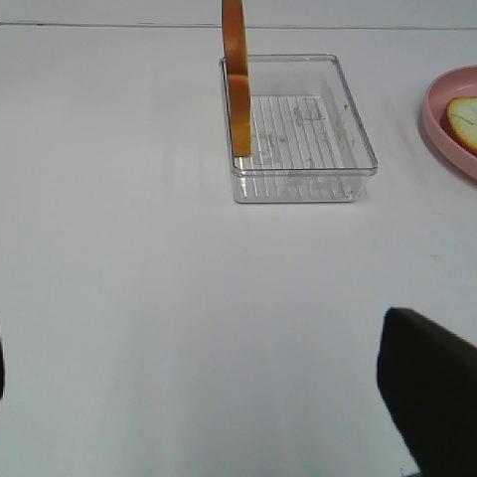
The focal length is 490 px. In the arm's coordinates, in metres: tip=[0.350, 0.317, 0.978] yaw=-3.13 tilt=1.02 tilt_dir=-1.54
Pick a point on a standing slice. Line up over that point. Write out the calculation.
Standing slice: at (237, 80)
Going straight down, the gripper lands: below the image
Gap right in the image ≈ 0.042 m
Gap up in the image ≈ 0.325 m
Image right, in the arm's axes = (cos(yaw), sin(yaw)) = (cos(-3.13), sin(-3.13)) = (-1.000, -0.012)
Image up, in the arm's axes = (-sin(yaw), cos(yaw)) = (0.012, -1.000)
Move = gap right · image right + gap up · image up = 0.042 · (-1.000, -0.012) + 0.325 · (0.012, -1.000) = (-0.038, -0.326) m
Goal = tip + move = (0.350, 0.317) + (-0.038, -0.326) = (0.312, -0.009) m
Distance to move = √((-0.038)² + (-0.326)²) = 0.328 m
Already lined up (within 0.02 m)? 0.328 ≥ 0.02, so no
